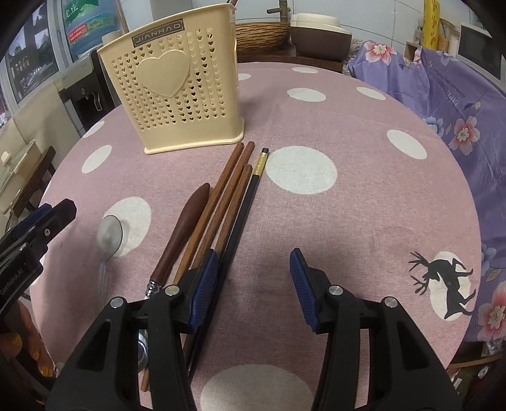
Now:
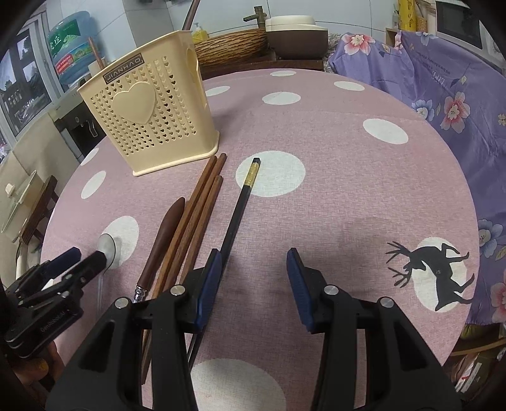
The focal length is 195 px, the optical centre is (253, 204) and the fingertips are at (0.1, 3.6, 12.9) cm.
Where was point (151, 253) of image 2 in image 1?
[169, 243]
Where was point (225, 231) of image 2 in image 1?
[256, 225]
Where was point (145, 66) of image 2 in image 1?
[184, 34]
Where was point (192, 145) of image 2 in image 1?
[218, 128]
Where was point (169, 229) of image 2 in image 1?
[192, 217]
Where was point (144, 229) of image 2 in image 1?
[158, 214]
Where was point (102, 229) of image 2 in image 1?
[106, 209]
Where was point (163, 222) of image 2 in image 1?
[185, 208]
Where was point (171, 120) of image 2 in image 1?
[201, 98]
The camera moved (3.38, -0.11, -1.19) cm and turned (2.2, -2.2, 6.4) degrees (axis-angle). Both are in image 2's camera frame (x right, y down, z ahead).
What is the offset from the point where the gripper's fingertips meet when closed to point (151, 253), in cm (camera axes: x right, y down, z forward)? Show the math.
Match in image 1: (169, 243)
Lens distortion: too large to triangulate
Estimated depth ≈ 14.8 cm
Right of the camera ≈ -8.9 cm
Down from the camera ≈ 4.3 cm
From the fingertips = (right, down, depth) - fingertips = (-8.9, 4.3, 14.8) - (0.1, 3.6, 12.9) = (-9.0, 0.7, 1.9) cm
If I closed now, would that point be between the fingertips? no
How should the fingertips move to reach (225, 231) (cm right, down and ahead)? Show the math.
Match in image 1: (256, 225)
Lens distortion: small
Without the rotation = (256, 225) rotated by (-2.2, 2.2, -6.4) degrees = (266, 232)
Parallax in x = 266 - 225 = 41 px
Pixels from centre = 266 - 253 = 13 px
Depth = (focal length × move right - pixels from centre × move ahead) / parallax = (195 × 3.38 - 13 × (-1.19)) / 41 = (659.1 - (-15.47)) / 41 = 674.57 / 41 = 16.5 cm
Right of the camera = (x - centre x) × depth / focal length = (225 - 253) × 16.5 / 195 = -2.4 cm
Down from the camera = (y - centre y) × depth / focal length = (231 - 204) × 16.5 / 195 = 2.3 cm
From the fingertips = (right, down, depth) - fingertips = (-2.4, 2.3, 16.5) - (0.1, 3.6, 12.9) = (-2.5, -1.3, 3.6) cm
If I closed now, would that point be between the fingertips? no
